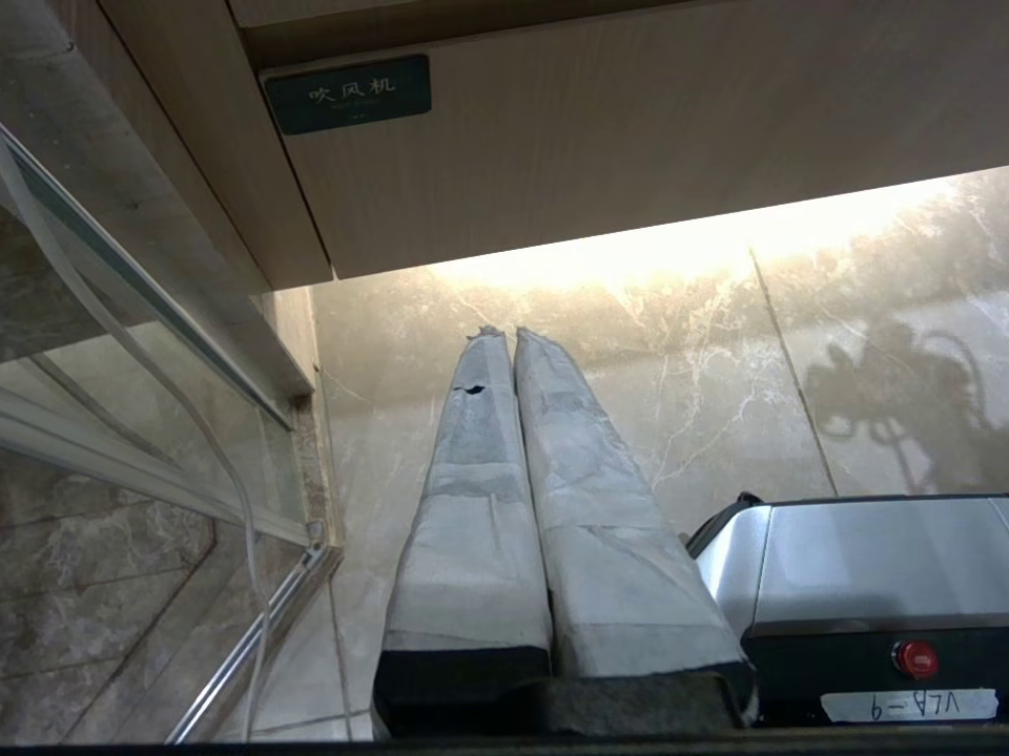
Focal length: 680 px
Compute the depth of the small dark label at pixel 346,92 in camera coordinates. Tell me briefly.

Around 37.6 cm.

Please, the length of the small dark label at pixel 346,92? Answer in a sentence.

It's 9.0 cm long.

